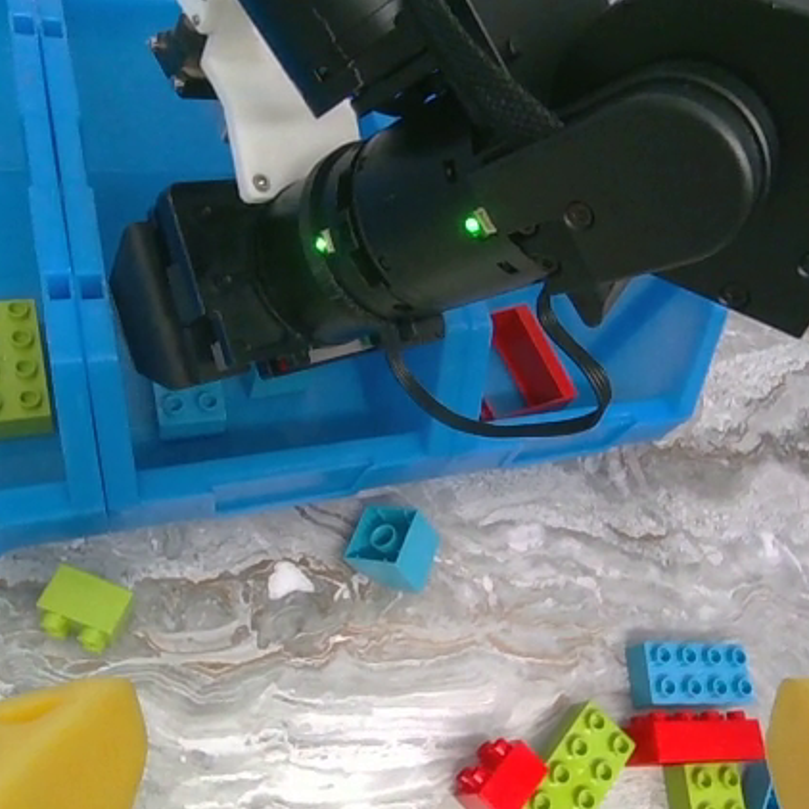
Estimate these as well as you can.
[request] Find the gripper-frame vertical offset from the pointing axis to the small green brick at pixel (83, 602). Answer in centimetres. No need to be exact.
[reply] 12 cm down
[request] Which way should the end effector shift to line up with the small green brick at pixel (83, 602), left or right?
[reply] left
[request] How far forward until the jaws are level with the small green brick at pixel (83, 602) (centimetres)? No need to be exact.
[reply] 17 cm
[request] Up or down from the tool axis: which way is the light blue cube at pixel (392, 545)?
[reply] down
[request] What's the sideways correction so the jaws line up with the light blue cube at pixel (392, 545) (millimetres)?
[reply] 30 mm left
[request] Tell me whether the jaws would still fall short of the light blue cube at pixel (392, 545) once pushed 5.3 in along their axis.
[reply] yes
